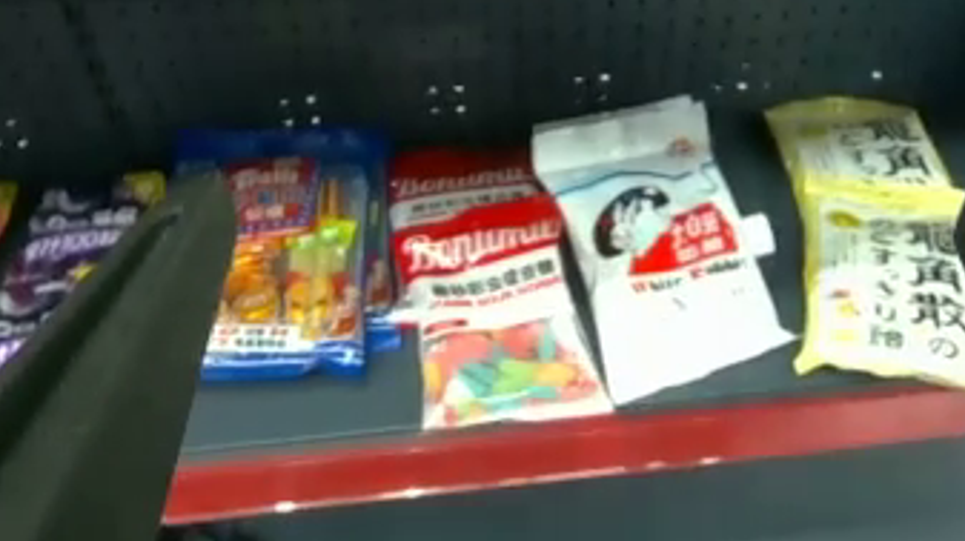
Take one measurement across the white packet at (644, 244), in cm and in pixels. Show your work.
Actual span ≈ 12.4 cm
Opposite edges: (580, 266), (737, 213)
Apparent span = sqrt((737 - 580)^2 + (266 - 213)^2) = 166 px
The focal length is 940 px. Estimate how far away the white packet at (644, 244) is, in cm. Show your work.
Depth = focal length * actual span / apparent span = 940 * 12.4 / 166 = 70.2 cm
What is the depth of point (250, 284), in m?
0.655
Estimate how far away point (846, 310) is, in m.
0.657
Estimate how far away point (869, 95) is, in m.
0.835
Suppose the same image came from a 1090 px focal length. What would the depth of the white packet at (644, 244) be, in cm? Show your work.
Depth = focal length * actual span / apparent span = 1090 * 12.4 / 166 = 81.4 cm
